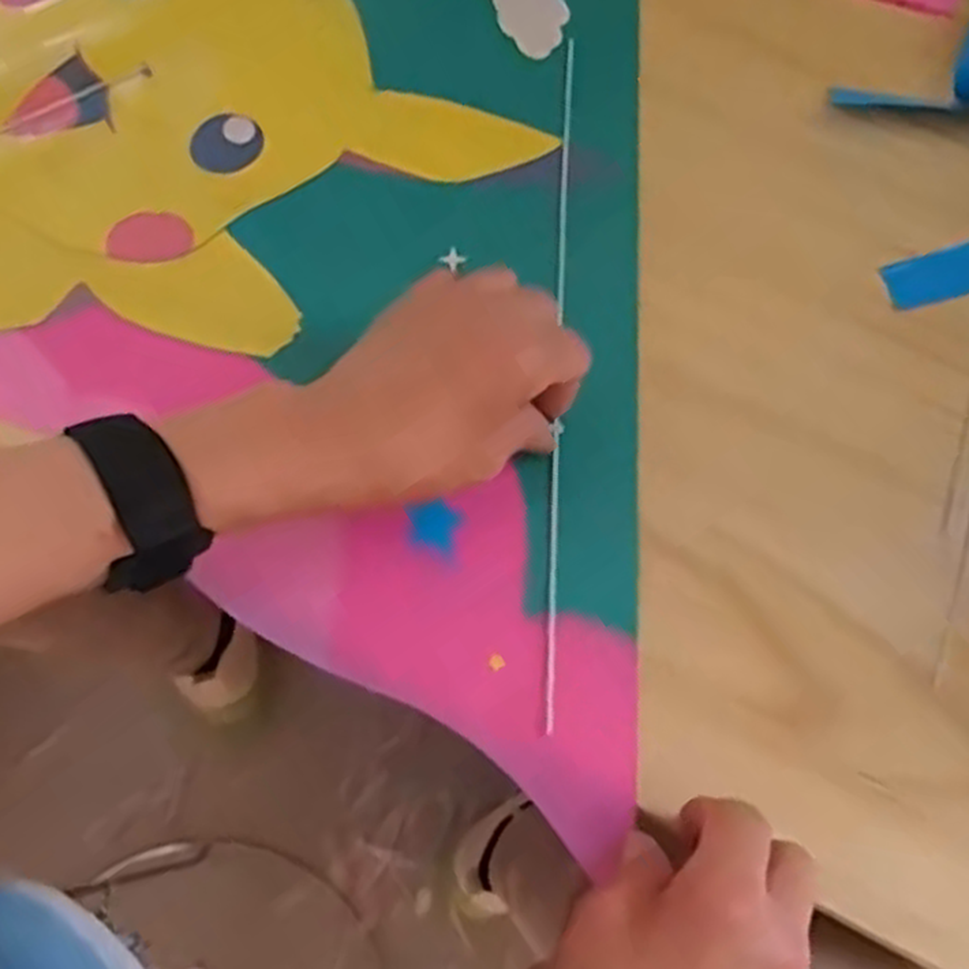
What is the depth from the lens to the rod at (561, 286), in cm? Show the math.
Edges: (570, 38), (548, 737)
Physical size across the view ~ 33.4 cm
Size in the image = sqrt((570 - 548)**2 + (737 - 38)**2) = 699 px
Focal length ~ 970 px
Distance = focal length * physical size / size in the image = 970 * 33.4 / 699 = 46.3 cm
